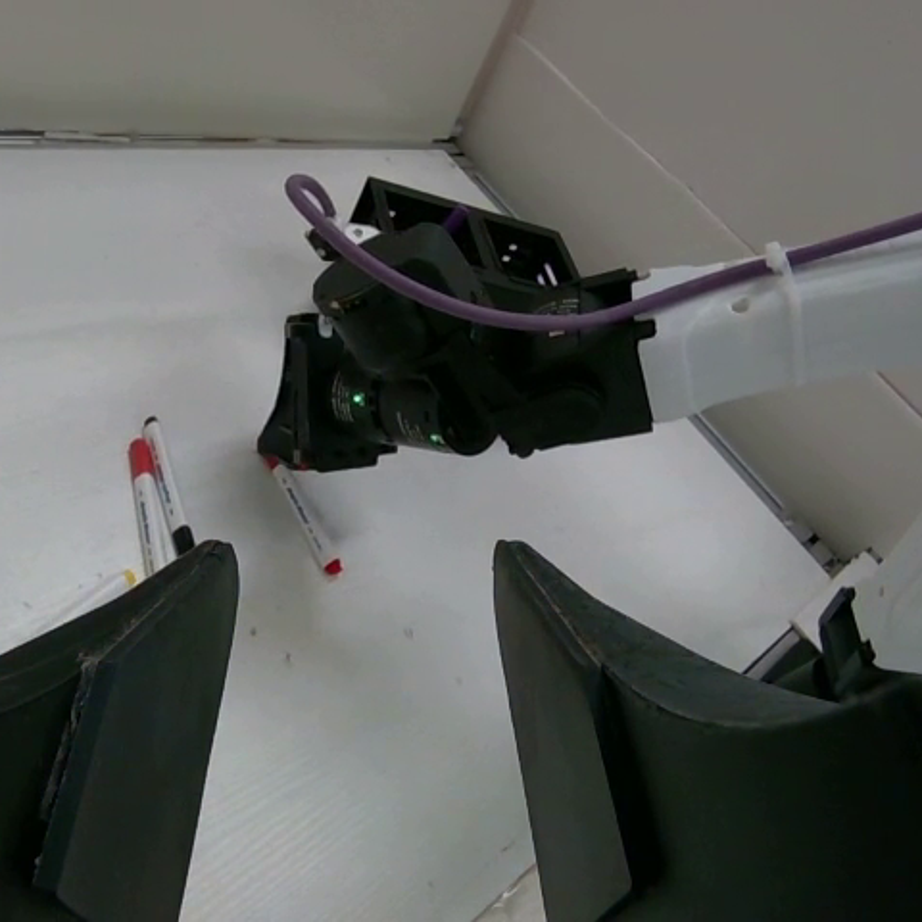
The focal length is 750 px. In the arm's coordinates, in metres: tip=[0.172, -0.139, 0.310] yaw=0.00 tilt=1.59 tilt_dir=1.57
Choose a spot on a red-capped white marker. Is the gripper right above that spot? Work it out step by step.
Red-capped white marker: at (323, 552)
Where the gripper would land: (144, 877)
Offset right in the image ≈ 0.081 m
Offset up in the image ≈ 0.212 m
Image right, in the arm's axes = (cos(yaw), sin(yaw)) = (cos(0.00), sin(0.00)) = (1.000, 0.000)
Image up, in the arm's axes = (-sin(yaw), cos(yaw)) = (0.000, 1.000)
Move = offset right × image right + offset up × image up = 0.081 × (1.000, 0.000) + 0.212 × (0.000, 1.000) = (0.081, 0.212) m
New position = tip + move = (0.172, -0.139) + (0.081, 0.212) = (0.253, 0.073) m
Length of the move = √(0.081² + 0.212²) = 0.227 m
Lined up (within 0.02 m)? 0.227 ≥ 0.02, so no
